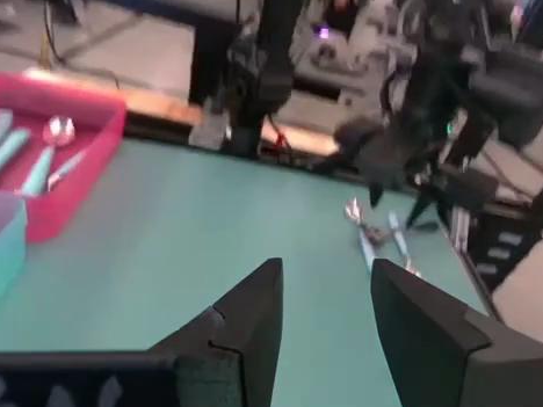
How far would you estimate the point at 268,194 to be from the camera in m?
0.565

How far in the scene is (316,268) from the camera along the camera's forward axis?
18.24 inches

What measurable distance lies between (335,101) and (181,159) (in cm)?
50.5

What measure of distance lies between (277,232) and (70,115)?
0.358 m

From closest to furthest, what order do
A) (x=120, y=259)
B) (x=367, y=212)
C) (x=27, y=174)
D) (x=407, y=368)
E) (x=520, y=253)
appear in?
(x=407, y=368)
(x=120, y=259)
(x=27, y=174)
(x=367, y=212)
(x=520, y=253)

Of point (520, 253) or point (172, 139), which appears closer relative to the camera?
point (172, 139)

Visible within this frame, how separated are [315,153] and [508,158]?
318.1 centimetres

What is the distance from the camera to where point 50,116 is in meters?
0.576

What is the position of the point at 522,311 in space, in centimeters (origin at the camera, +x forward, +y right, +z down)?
(174.8, 123.2, 52.9)

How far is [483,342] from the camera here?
0.058 m

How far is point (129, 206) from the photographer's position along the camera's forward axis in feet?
1.578

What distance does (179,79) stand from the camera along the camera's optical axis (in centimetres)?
303.6

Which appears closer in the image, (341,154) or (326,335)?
(326,335)

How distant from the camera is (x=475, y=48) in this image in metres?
0.320

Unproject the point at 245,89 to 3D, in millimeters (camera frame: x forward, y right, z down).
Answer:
(559, -38, -167)

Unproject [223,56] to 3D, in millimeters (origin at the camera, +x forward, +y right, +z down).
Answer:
(913, -114, -354)

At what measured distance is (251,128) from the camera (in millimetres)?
603

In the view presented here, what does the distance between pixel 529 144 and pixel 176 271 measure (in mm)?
370

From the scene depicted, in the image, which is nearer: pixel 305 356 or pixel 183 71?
pixel 305 356

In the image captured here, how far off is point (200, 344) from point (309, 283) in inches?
15.42

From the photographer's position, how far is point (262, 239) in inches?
19.12

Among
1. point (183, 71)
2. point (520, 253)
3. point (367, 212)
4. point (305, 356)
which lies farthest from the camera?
point (183, 71)
